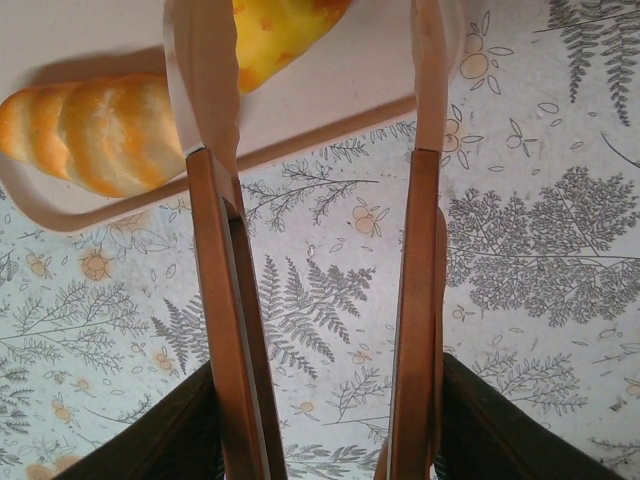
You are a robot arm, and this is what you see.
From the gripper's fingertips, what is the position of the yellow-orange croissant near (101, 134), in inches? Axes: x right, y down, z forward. (-4.2, -3.3, 3.4)
